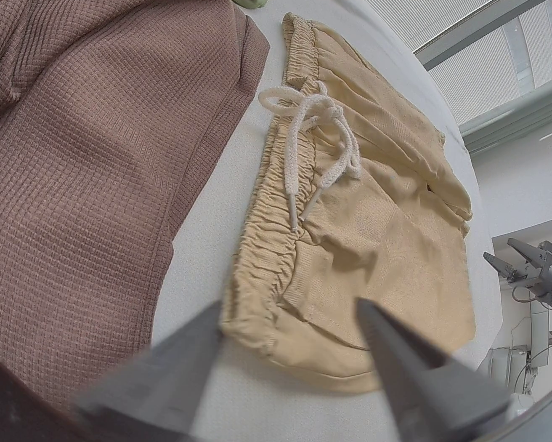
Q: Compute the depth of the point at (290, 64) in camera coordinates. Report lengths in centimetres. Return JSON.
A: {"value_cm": 16}
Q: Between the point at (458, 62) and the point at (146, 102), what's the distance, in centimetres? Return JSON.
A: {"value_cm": 170}
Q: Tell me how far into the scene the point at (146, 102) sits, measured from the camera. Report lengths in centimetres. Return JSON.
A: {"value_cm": 9}
